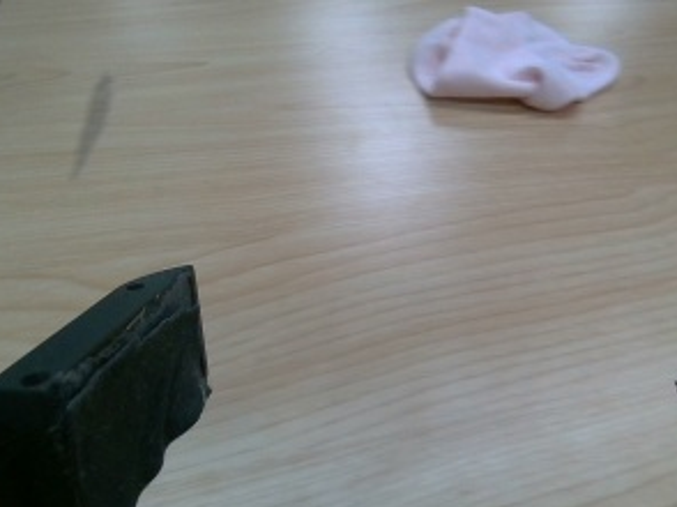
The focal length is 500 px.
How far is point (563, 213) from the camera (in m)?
0.21
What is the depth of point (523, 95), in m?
0.26
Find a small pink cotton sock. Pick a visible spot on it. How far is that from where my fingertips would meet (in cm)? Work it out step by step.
Where the fingertips would meet: pixel (436, 309), depth ≈ 11.4 cm
Small pink cotton sock: pixel (489, 54), depth ≈ 26.8 cm
Ahead = object depth − fingertip depth = 26.8 − 11.4 = 15.4 cm
Right of the fingertips ≈ 4.2 cm
Down from the fingertips ≈ -12.7 cm
Total distance = √(ahead² + right² + down²) = √(15.4² + 4.2² + (-12.7)²) = 20.4 cm
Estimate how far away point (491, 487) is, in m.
0.14
